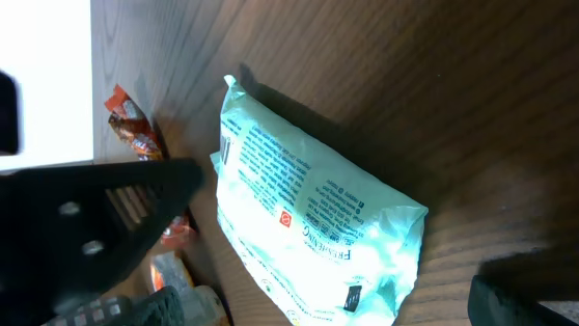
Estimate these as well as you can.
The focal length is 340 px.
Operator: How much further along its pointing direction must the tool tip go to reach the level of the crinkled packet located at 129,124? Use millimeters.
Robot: Estimated 234 millimeters.
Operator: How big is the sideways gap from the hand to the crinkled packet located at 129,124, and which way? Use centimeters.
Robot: Probably 18.5 centimeters left.
